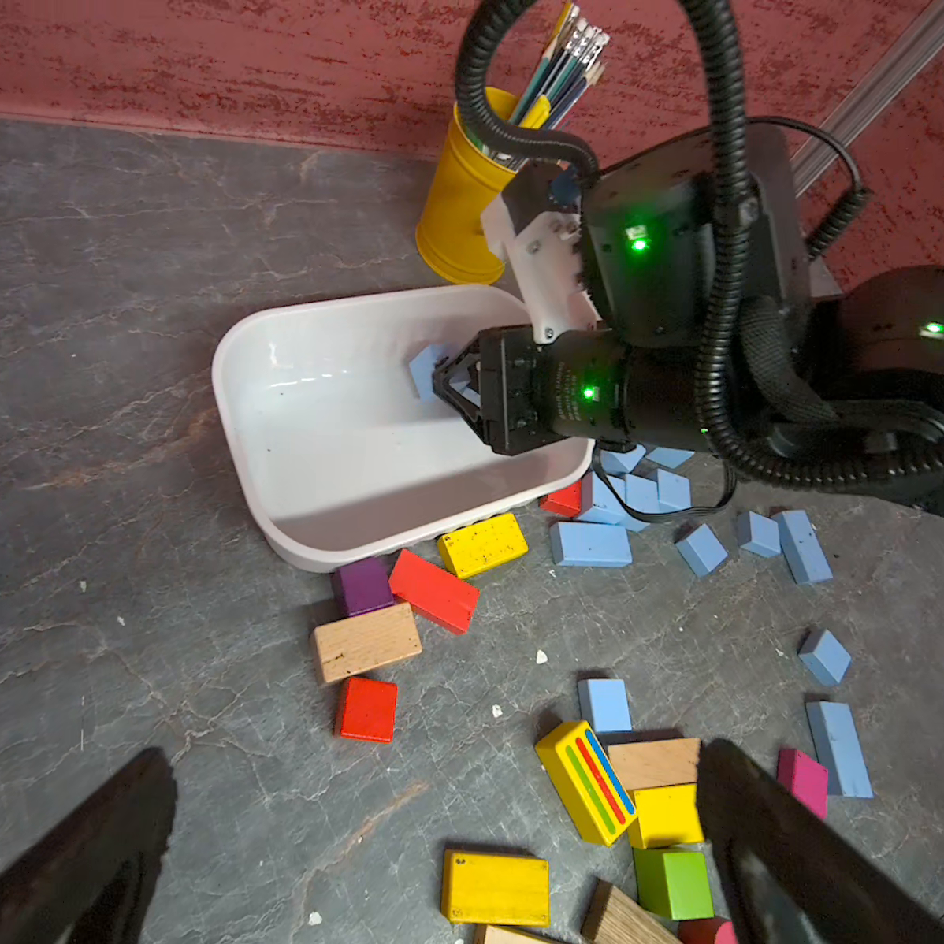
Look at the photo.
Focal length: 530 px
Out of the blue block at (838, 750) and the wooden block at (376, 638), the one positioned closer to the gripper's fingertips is the wooden block.
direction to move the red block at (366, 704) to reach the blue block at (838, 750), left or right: right
